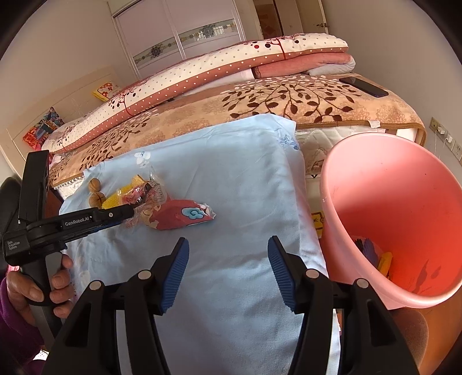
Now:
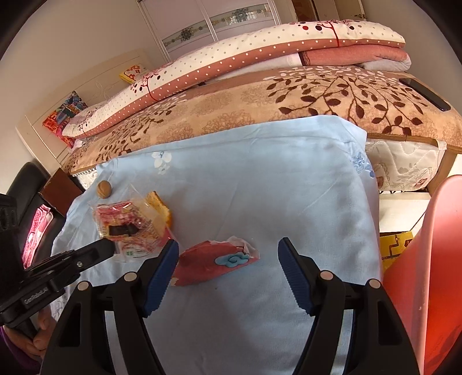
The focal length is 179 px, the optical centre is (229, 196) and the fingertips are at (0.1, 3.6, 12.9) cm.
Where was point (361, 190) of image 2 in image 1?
[282, 155]
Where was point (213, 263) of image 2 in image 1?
[180, 213]
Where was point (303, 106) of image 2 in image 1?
[248, 111]
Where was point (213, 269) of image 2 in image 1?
[180, 218]
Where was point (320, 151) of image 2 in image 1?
[254, 137]
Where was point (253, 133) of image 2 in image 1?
[209, 132]
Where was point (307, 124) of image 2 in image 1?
[248, 122]
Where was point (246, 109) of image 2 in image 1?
[205, 117]
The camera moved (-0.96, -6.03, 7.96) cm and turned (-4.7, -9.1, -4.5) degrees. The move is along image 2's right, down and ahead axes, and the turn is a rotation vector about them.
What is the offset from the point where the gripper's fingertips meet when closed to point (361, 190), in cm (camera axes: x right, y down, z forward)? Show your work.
Same point in image 1: (282, 155)
Lens distortion: large, but it mostly cancels out here
Without the rotation = (282, 155) rotated by (4.7, 9.1, 4.5) degrees = (320, 142)
Disparity in y = 142 - 190 = -48 px
Pixels from centre = 142 - 196 = -54 px
Depth = (focal length * move down - pixels from centre * move ahead) / disparity = (179 * (-6.03) - (-54) * 7.96) / (-48) = (-1079.37 - (-429.84)) / (-48) = -649.53 / (-48) = 13.5 cm
Right of the camera: about 12.5 cm
Down from the camera: about -0.6 cm
From the fingertips = (right, down, depth) - fingertips = (12.5, -0.6, 13.5) - (0.1, 3.6, 12.9) = (12.4, -4.2, 0.6) cm
Would the fingertips close on that exact spot? no
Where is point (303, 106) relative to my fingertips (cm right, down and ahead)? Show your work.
Same point in image 1: (248, 111)
Lens distortion: too large to triangulate
Estimated depth: about 24.5 cm
Right of the camera: about 12.1 cm
Down from the camera: about -14.5 cm
From the fingertips = (right, down, depth) - fingertips = (12.1, -14.5, 24.5) - (0.1, 3.6, 12.9) = (12.0, -18.1, 11.6) cm
Would the fingertips close on that exact spot? no
